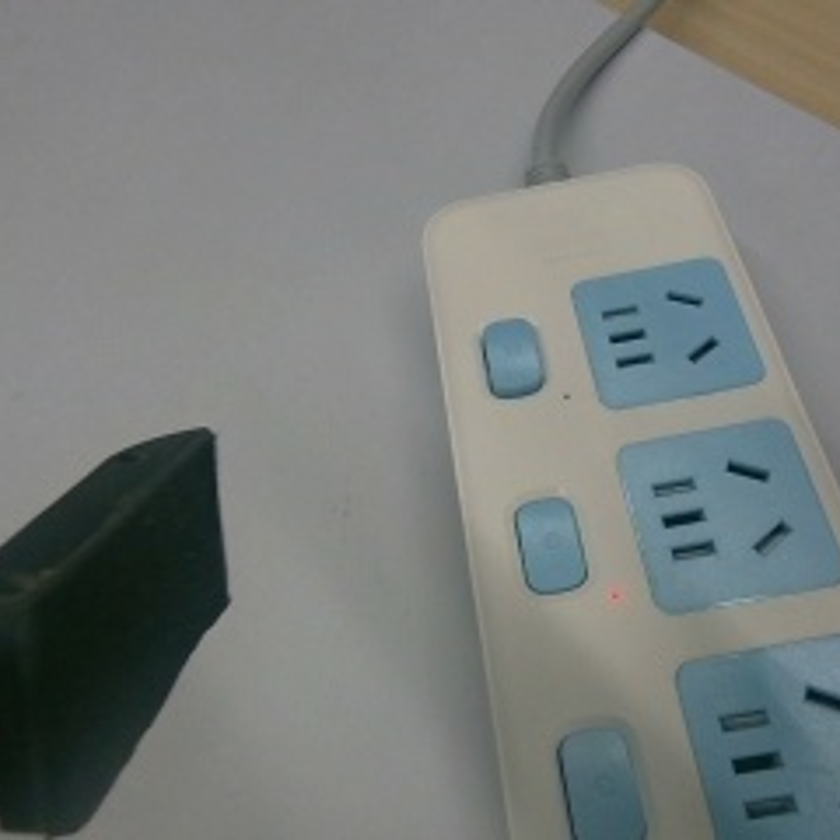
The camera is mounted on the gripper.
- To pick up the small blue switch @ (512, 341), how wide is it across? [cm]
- Around 1.2 cm
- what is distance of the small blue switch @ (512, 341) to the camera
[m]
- Around 0.163 m
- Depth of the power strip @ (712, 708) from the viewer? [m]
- Around 0.123 m
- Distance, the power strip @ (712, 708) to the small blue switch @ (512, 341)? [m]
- Around 0.081 m
